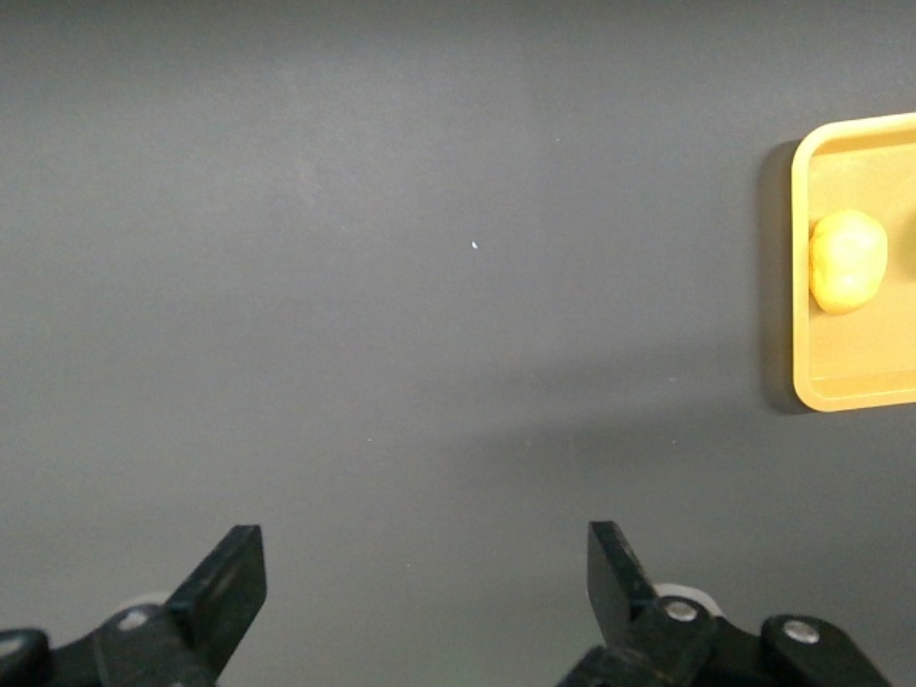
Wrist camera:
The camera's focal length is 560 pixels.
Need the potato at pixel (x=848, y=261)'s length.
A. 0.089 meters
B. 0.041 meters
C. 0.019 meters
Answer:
A
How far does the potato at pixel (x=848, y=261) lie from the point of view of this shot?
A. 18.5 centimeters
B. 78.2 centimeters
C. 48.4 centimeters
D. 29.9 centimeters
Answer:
C
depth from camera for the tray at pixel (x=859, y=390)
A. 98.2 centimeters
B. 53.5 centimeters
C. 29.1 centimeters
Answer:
B
